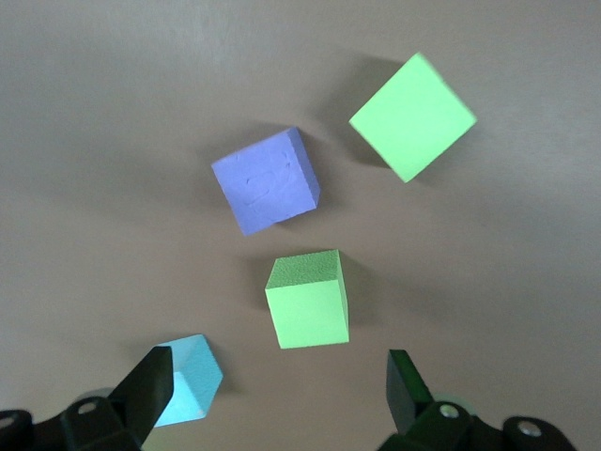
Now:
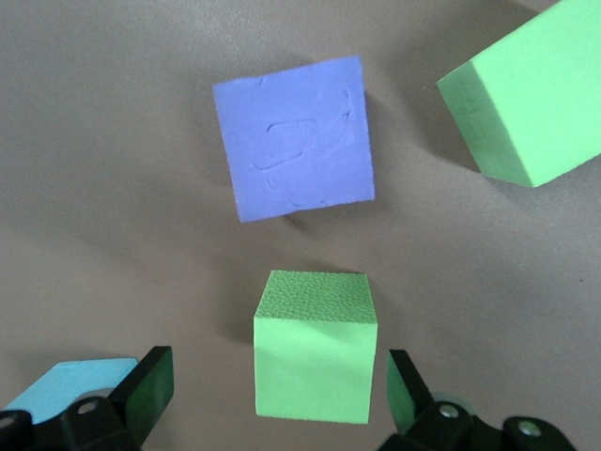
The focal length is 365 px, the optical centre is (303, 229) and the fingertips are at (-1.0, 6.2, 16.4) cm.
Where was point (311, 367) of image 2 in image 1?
[306, 312]
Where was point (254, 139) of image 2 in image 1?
[240, 189]
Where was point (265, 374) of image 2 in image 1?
[280, 322]
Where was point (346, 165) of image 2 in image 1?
[295, 192]
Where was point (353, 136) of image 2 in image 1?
[295, 175]
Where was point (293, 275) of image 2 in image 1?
[290, 259]
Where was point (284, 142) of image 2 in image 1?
[257, 187]
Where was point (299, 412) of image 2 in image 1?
[305, 342]
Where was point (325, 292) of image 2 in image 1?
[309, 266]
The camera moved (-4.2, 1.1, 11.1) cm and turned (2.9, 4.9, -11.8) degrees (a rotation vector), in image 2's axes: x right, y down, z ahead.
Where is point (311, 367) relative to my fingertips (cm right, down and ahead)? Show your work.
Same point in image 1: (306, 312)
Lens distortion: small
Without the rotation = (306, 312) rotated by (-2.9, -4.9, 11.8) degrees = (255, 328)
Shift in x = 255 − 311 = -56 px
Pixels from centre = 255 − 303 = -48 px
Depth = (focal length × move right − pixels from centre × move ahead) ÷ shift = (365 × (-4.2) − (-48) × 11.1) ÷ (-56) = (-1533 − (-532.8)) ÷ (-56) = -1000.2 ÷ (-56) = 17.9 cm
Right of the camera = (x − centre x) × depth ÷ focal length = (311 − 303) × 17.9 ÷ 365 = 0.4 cm
Down from the camera = (y − centre y) × depth ÷ focal length = (367 − 229) × 17.9 ÷ 365 = 6.8 cm
Offset = (right, down, depth) − fingertips = (0.4, 6.8, 17.9) − (-1.0, 6.2, 16.4) = (1.4, 0.6, 1.5) cm
Between the fingers? maybe
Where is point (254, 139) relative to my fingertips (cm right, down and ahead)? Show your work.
Same point in image 1: (240, 189)
Lens distortion: small
Without the rotation = (240, 189) rotated by (-2.9, -4.9, 11.8) degrees = (216, 192)
Shift in y = 192 − 139 = 53 px
Pixels from centre = 192 − 229 = -37 px
Depth = (focal length × move down − pixels from centre × move ahead) ÷ shift = (365 × 1.1 − (-37) × 11.1) ÷ 53 = (401.5 − (-410.7)) ÷ 53 = 812.2 ÷ 53 = 15.3 cm
Right of the camera = (x − centre x) × depth ÷ focal length = (254 − 303) × 15.3 ÷ 365 = -2.1 cm
Down from the camera = (y − centre y) × depth ÷ focal length = (139 − 229) × 15.3 ÷ 365 = -3.8 cm
Offset = (right, down, depth) − fingertips = (-2.1, -3.8, 15.3) − (-1.0, 6.2, 16.4) = (-1.1, -10.0, -1.1) cm
Between the fingers? no
